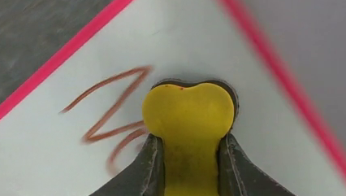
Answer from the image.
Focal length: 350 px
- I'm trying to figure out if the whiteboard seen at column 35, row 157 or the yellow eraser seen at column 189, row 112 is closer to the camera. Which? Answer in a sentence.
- Pretty sure it's the yellow eraser.
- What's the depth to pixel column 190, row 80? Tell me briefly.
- Looks like 148 millimetres.
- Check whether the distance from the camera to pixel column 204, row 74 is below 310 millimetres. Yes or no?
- yes
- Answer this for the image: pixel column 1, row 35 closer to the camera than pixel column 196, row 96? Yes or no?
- no
